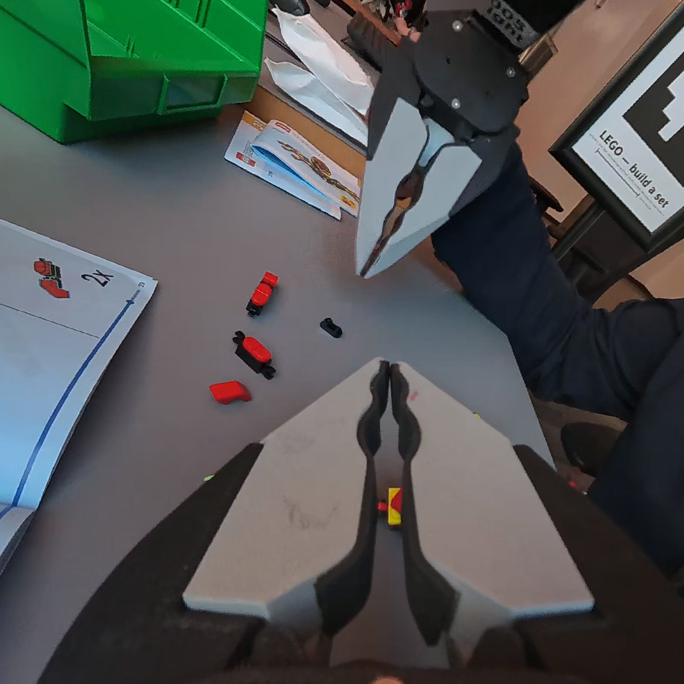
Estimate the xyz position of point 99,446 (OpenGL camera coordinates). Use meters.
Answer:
(-0.085, -0.040, -0.163)

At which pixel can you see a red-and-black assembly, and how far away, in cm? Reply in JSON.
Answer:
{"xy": [262, 291], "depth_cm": 25.9}

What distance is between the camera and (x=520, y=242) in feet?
1.27

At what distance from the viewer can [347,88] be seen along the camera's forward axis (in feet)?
1.59

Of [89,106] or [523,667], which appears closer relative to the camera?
[523,667]

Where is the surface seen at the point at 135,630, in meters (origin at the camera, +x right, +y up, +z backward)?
(-0.029, -0.041, -0.059)

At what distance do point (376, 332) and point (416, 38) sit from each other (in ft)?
0.55

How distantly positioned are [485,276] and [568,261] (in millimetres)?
1223

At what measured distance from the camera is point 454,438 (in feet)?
0.30

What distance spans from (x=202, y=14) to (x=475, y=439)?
1.465ft

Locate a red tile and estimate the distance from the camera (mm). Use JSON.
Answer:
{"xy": [255, 352], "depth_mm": 222}

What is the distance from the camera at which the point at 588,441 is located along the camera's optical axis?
47.0 cm

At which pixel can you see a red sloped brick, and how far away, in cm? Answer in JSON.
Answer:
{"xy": [230, 392], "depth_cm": 19.9}

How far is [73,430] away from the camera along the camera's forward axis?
16.3 centimetres

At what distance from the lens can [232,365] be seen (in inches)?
8.73

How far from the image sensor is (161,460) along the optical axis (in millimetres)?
168

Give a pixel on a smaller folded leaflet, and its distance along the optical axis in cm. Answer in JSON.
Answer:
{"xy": [292, 165], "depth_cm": 42.8}

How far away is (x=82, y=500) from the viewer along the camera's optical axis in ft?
0.48

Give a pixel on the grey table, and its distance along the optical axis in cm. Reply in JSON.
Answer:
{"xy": [190, 223], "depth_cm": 29.5}

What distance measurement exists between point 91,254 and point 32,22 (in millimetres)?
114

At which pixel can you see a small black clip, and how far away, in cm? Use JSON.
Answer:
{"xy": [332, 328], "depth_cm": 28.3}
